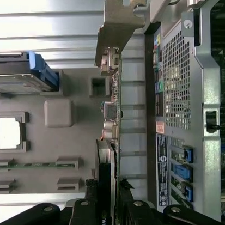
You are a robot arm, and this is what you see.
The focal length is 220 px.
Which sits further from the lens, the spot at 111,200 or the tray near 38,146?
Of the pair the tray near 38,146 and the spot at 111,200, the one farther out is the tray near 38,146.

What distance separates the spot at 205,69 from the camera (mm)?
The camera sees the spot at 205,69 at a depth of 203 mm.

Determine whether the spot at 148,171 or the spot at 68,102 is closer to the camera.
Of the two, the spot at 148,171 and the spot at 68,102, the one nearest the camera is the spot at 68,102.

